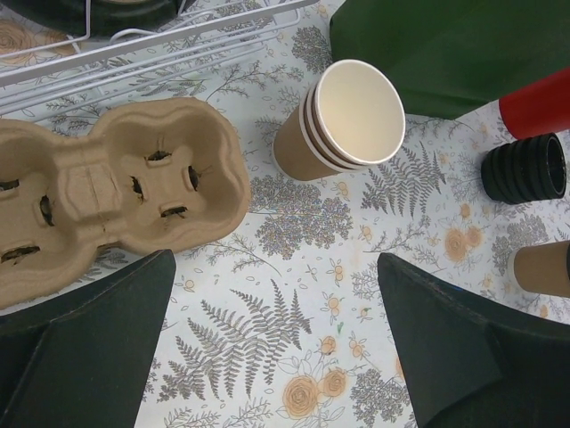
I need the actual distance from the point at 499,220 to the cloth at 276,358, not the on-screen one. (in centimetres) 40.4 cm.
How far does the cloth at 276,358 lie from the point of view of this shot? (in centimetres) 34.2 cm.
Distance, the cardboard cup carrier at 107,197 to the point at 318,301? (in centimetres) 23.7 cm.
How far from the camera would you say the point at 476,355 is? (in centimetres) 7.6 cm.
What's the straight distance from the point at 91,69 over to the point at 476,355? (in centimetres) 35.1 cm.
